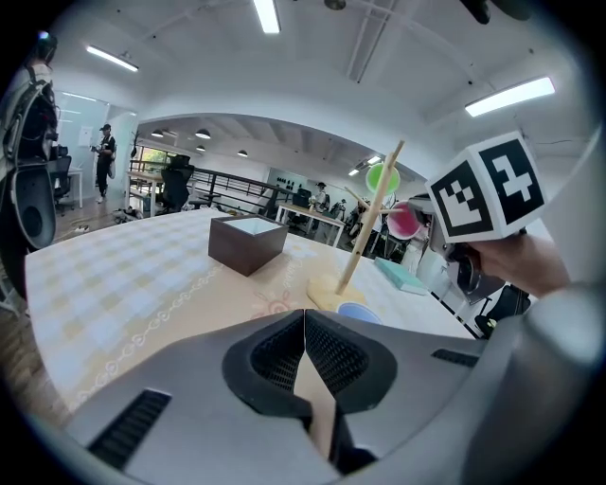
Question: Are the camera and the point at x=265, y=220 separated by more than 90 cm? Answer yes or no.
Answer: No.

